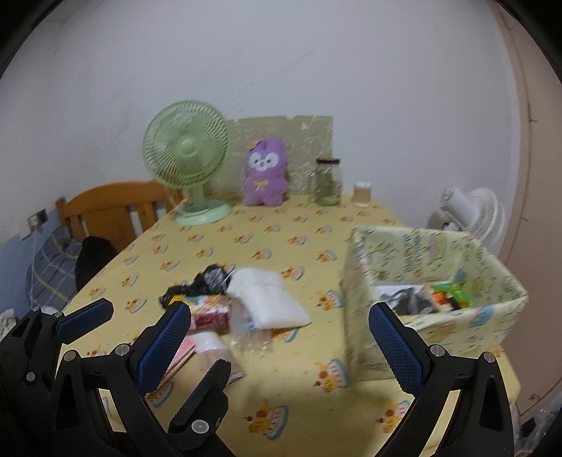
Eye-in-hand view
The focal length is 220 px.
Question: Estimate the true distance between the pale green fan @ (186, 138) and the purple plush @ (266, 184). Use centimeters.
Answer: 27.4

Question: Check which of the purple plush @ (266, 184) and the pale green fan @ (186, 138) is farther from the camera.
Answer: purple plush

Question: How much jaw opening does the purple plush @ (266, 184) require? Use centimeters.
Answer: 11.8

